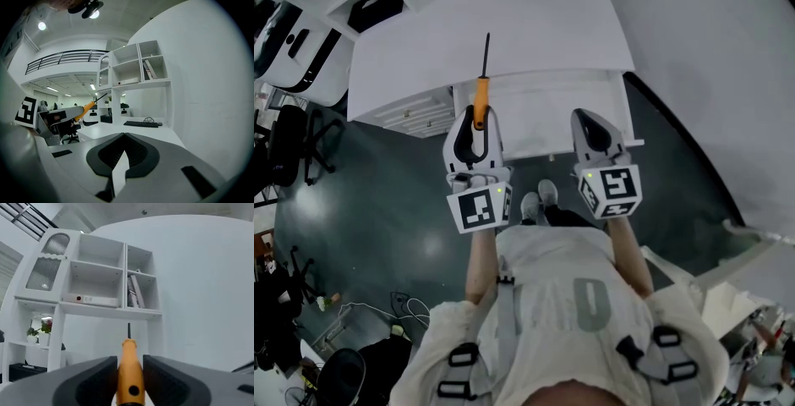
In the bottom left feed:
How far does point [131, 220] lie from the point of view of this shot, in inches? I'd say 73.3 inches.
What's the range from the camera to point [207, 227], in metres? Maybe 1.082 metres.
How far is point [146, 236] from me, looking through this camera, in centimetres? Somewhere near 149.4 centimetres.
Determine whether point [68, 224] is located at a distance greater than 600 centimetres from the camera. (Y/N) N
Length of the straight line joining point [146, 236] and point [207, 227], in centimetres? approx 86.5 centimetres
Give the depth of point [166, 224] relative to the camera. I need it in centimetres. Looks like 140.3 centimetres.
